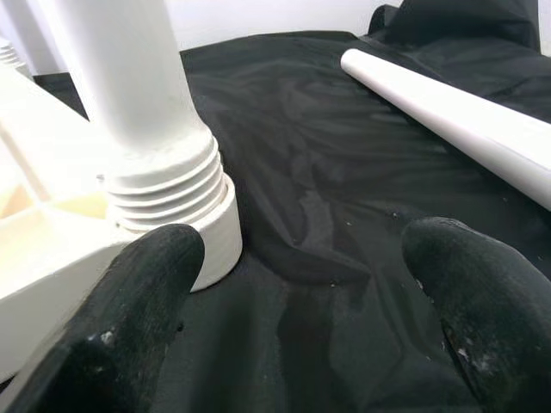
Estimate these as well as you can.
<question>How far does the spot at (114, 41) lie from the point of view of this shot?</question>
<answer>107 millimetres</answer>
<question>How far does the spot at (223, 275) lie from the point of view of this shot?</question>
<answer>168 millimetres</answer>
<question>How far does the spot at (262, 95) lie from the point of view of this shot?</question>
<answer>358 millimetres</answer>
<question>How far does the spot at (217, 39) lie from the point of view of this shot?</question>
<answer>538 millimetres</answer>
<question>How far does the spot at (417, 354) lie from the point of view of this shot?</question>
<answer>125 millimetres</answer>
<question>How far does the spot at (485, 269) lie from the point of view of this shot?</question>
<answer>69 millimetres</answer>
